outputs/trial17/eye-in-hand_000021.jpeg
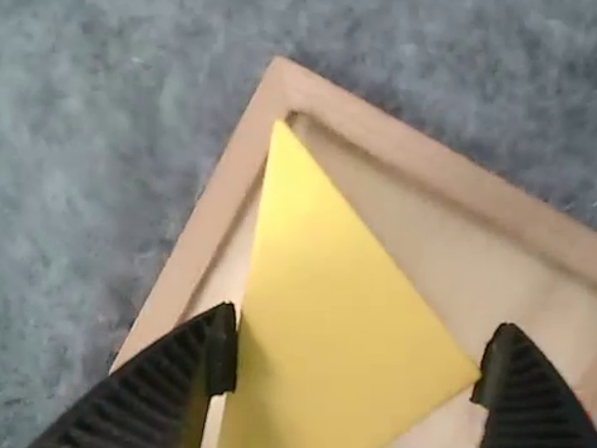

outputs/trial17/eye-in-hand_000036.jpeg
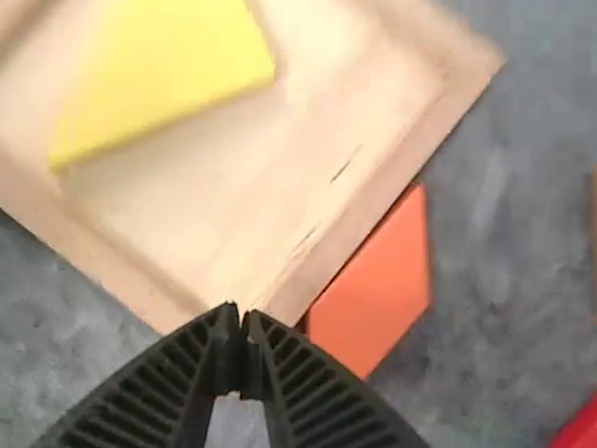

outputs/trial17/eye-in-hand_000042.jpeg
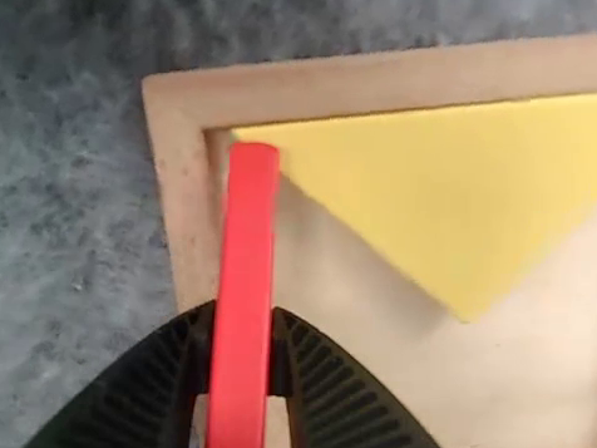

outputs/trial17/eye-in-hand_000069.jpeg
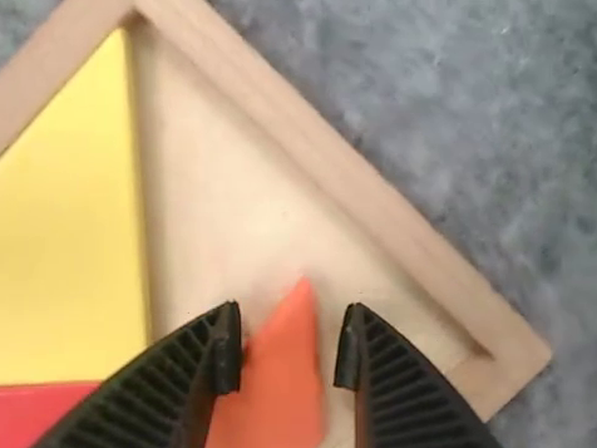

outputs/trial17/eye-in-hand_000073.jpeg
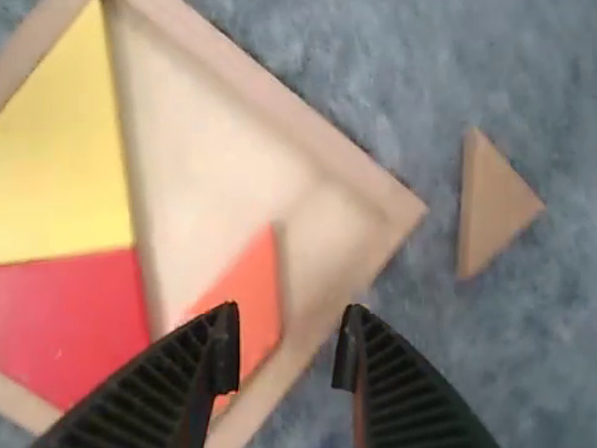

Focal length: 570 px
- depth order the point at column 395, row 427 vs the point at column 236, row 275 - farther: The point at column 236, row 275.
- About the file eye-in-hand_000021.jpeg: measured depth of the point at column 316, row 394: 121 mm.
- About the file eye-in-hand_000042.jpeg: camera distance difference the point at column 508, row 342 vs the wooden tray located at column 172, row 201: 36 mm.
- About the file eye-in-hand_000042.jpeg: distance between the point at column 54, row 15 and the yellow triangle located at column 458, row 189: 88 mm.
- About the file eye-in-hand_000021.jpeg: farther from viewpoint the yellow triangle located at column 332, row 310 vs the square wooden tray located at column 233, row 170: The square wooden tray.
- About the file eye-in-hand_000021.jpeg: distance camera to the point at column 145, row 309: 162 mm.
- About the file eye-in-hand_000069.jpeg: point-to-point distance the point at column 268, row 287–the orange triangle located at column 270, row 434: 34 mm.
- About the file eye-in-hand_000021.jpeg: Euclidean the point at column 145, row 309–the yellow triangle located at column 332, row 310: 67 mm.
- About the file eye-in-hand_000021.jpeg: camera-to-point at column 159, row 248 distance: 161 mm.
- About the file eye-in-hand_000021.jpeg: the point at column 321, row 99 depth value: 150 mm.
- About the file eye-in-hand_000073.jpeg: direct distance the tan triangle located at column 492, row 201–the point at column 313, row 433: 92 mm.
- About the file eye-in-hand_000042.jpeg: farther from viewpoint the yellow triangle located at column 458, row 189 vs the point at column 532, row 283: The point at column 532, row 283.
